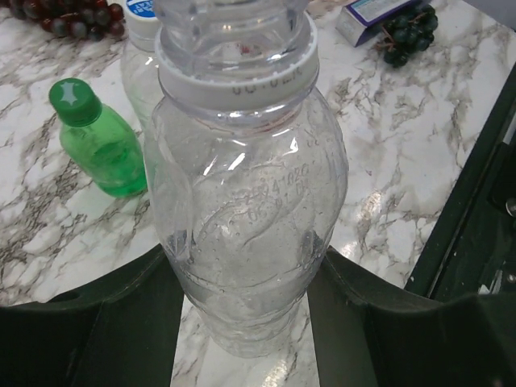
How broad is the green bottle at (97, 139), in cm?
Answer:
I'd say 5.4 centimeters.
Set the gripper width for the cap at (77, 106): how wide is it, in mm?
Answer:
The cap at (77, 106): about 29 millimeters.
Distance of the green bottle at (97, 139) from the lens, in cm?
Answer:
25.5 centimeters from the camera.
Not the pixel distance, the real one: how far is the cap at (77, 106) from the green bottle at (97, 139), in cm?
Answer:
Estimated: 3.6 centimeters.
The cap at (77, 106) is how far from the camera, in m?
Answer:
0.224 meters.
